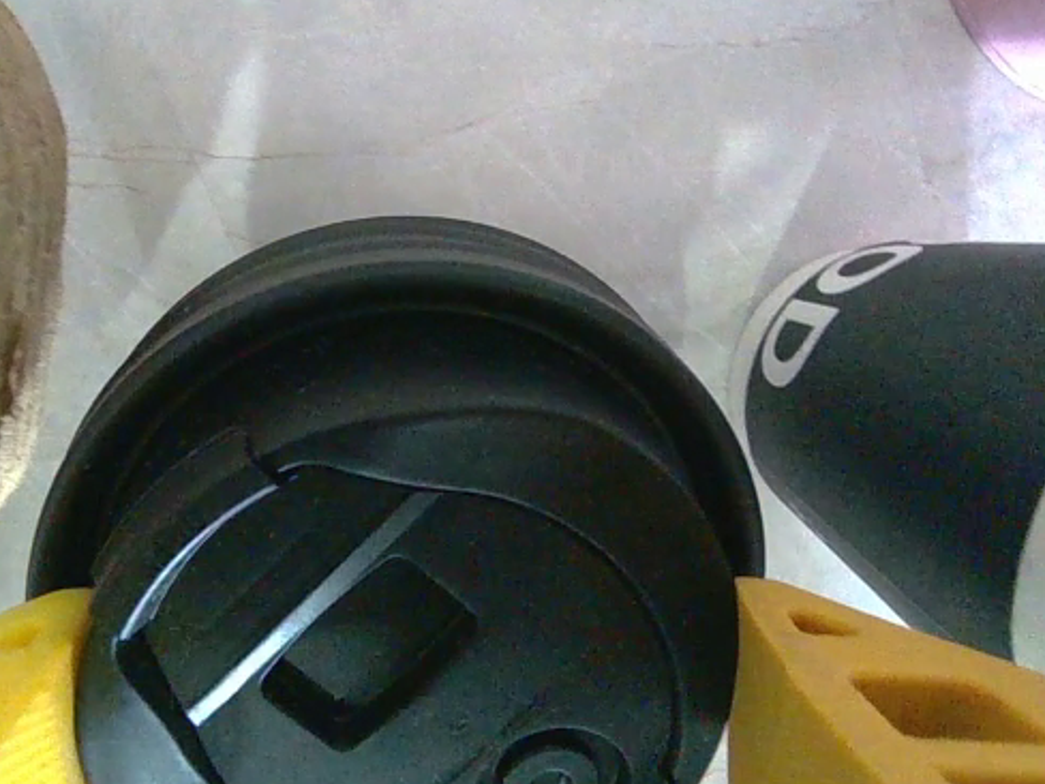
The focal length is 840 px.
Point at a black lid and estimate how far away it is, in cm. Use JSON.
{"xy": [405, 517], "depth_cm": 7.5}
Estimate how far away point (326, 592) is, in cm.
7.6
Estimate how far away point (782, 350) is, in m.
0.170
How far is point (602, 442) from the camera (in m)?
0.076
